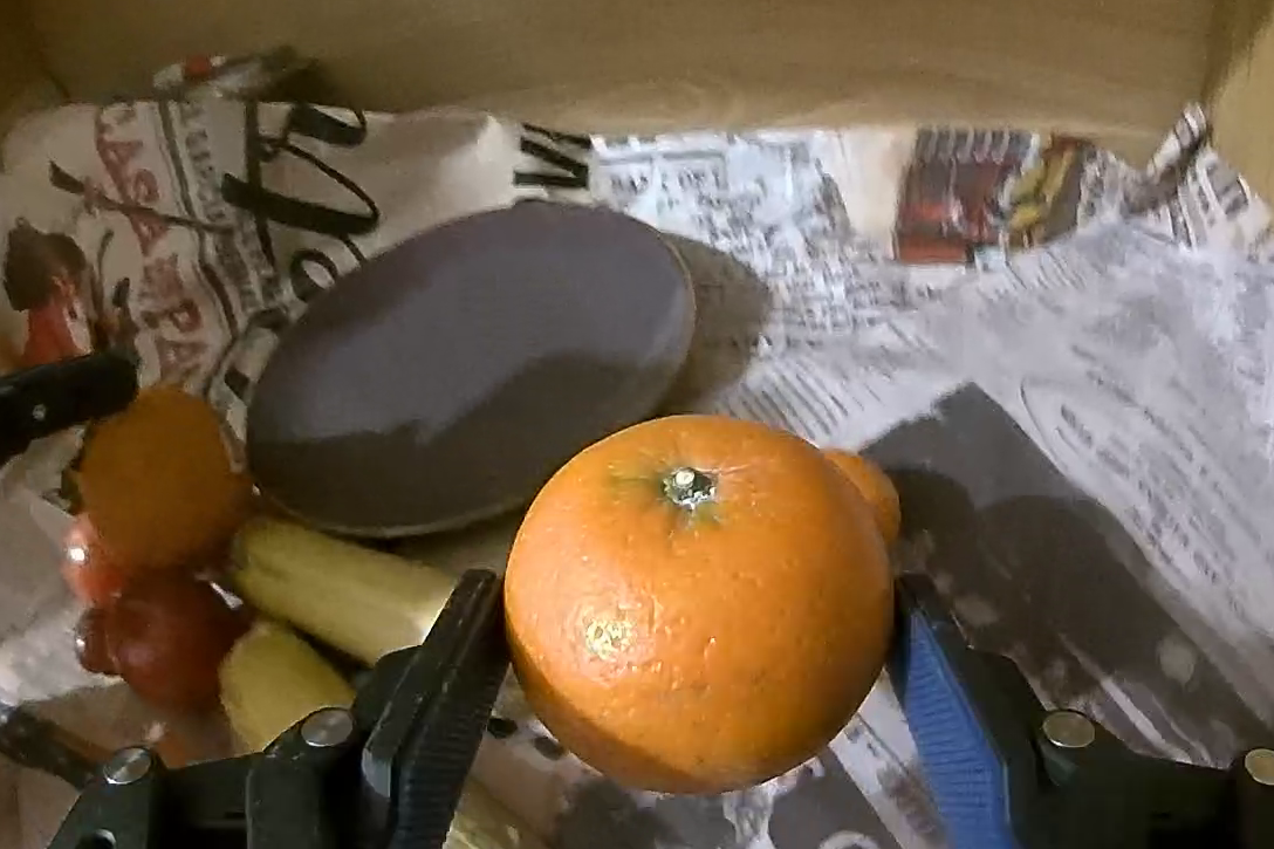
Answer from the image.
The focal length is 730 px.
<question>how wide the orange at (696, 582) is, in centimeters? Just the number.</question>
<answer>5.6</answer>
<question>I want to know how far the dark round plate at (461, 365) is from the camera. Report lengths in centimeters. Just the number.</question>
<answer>29.3</answer>
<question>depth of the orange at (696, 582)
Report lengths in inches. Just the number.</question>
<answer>3.6</answer>
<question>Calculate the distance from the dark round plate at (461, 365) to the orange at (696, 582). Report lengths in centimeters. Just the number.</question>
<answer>22.7</answer>
